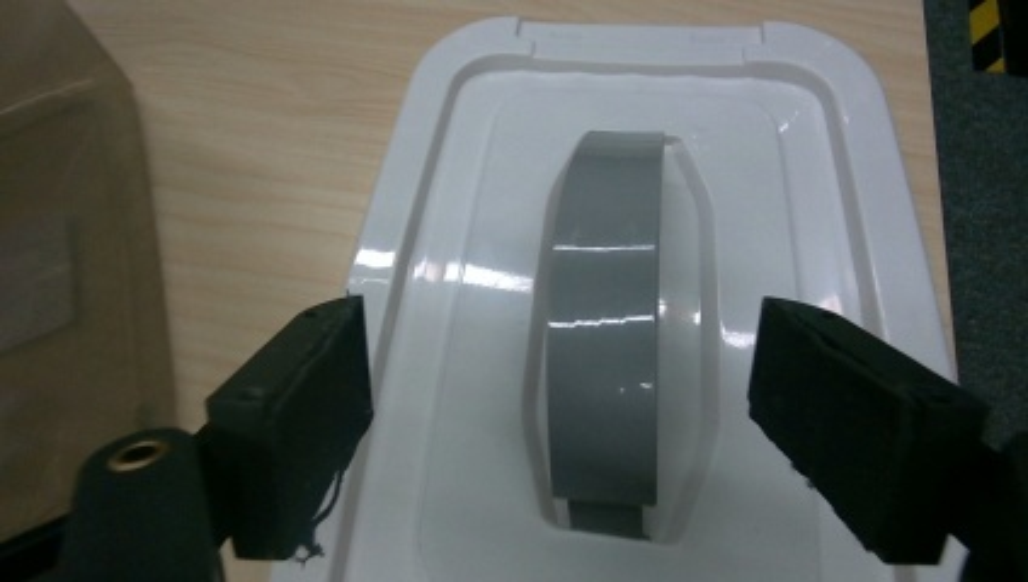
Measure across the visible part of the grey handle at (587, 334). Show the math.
Actual span ~ 2.5 cm
Opposite edges: (547, 334), (656, 336)
Apparent span = sqrt((656 - 547)**2 + (336 - 334)**2) = 109 px
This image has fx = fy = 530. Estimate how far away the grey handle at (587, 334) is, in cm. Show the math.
Distance from the camera = focal length * actual span / apparent span = 530 * 2.5 / 109 = 12.2 cm
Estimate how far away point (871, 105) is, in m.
0.18
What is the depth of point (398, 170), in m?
0.19
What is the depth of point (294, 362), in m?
0.07
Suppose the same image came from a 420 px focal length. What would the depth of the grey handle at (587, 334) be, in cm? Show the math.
Distance from the camera = focal length * actual span / apparent span = 420 * 2.5 / 109 = 9.6 cm
